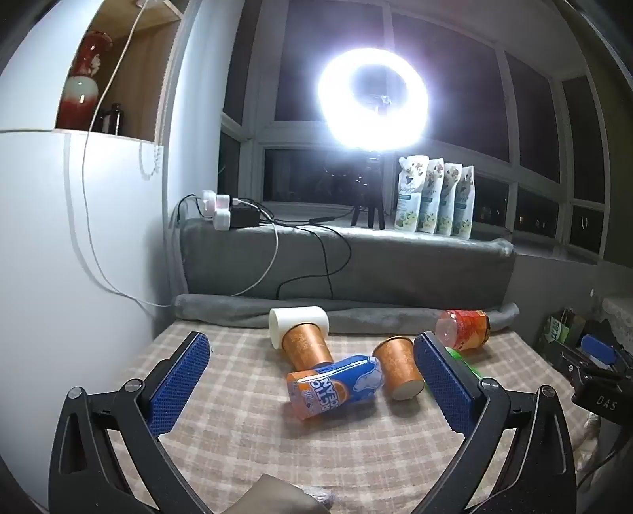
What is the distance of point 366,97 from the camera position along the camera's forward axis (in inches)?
19.86

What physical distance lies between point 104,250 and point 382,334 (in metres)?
0.56

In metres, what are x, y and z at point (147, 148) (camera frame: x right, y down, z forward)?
(-0.347, -0.244, 0.386)

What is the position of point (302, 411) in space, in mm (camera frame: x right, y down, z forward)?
(-12, 182, 261)

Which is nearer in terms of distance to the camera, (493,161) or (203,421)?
(203,421)

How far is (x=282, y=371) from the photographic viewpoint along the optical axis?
1.209 ft

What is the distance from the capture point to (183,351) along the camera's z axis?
0.275ft

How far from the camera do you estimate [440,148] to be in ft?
3.61

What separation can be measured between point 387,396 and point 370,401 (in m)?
0.03

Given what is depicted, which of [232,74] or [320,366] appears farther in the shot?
[232,74]

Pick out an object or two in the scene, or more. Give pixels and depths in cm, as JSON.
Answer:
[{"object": "blue can", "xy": [336, 386], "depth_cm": 27.6}]

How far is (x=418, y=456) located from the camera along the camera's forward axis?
0.20m

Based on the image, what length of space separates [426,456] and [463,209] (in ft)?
2.19

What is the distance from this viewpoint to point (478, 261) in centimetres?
48.5

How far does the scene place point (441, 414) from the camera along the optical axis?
0.27 m

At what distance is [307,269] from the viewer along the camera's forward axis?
0.51 meters

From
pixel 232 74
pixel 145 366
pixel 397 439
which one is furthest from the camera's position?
pixel 232 74

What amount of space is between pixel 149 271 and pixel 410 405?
0.56m
